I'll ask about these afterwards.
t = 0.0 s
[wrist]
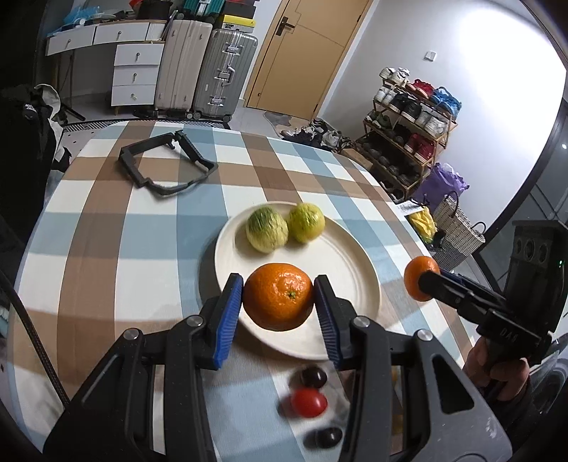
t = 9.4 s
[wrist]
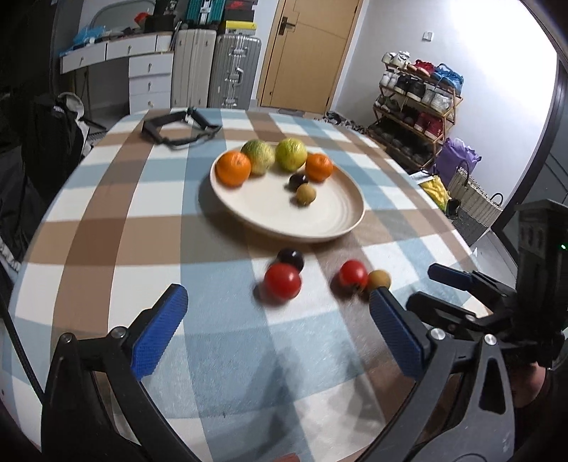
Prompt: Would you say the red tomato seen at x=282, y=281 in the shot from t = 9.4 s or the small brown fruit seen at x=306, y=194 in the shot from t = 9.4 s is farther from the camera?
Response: The small brown fruit.

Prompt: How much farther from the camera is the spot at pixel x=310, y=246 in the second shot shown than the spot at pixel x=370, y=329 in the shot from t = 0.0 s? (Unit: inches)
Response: 6.1 inches.

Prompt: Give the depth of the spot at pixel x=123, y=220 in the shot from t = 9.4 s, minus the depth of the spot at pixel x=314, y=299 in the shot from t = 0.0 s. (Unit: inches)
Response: 3.0 inches.

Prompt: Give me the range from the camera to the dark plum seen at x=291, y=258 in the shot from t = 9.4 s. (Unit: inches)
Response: 7.2 inches.

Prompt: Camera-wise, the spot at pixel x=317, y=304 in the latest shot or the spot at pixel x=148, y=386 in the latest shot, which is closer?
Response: The spot at pixel x=148, y=386 in the latest shot.

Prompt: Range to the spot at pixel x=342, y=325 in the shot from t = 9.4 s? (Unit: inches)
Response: 6.6 inches.

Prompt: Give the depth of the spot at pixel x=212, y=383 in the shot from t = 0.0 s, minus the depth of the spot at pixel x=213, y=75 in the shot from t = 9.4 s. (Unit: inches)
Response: -47.1 inches.

